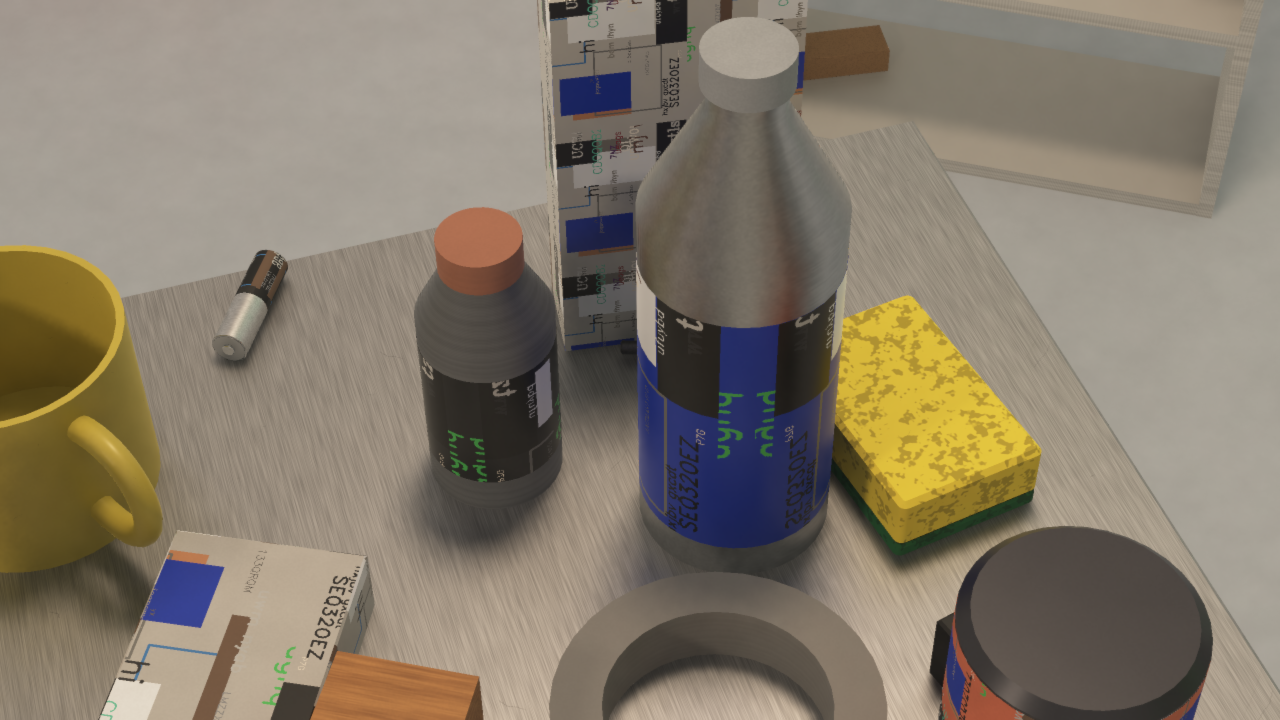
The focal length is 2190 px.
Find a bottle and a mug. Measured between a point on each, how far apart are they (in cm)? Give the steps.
Bottle: pixel (740, 314), depth ≈ 68.9 cm
Mug: pixel (78, 429), depth ≈ 74.6 cm
Offset in the image plane ≈ 22.6 cm
Depth offset = 74.6 − 68.9 = 5.7 cm
Distance = √(offset in the image plane² + depth offset²) = √(22.6² + 5.7²) = 23.3 cm
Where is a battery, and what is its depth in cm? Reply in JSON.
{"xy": [250, 305], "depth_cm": 86.2}
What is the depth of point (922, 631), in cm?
76.6
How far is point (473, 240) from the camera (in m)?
0.740
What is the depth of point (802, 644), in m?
0.733
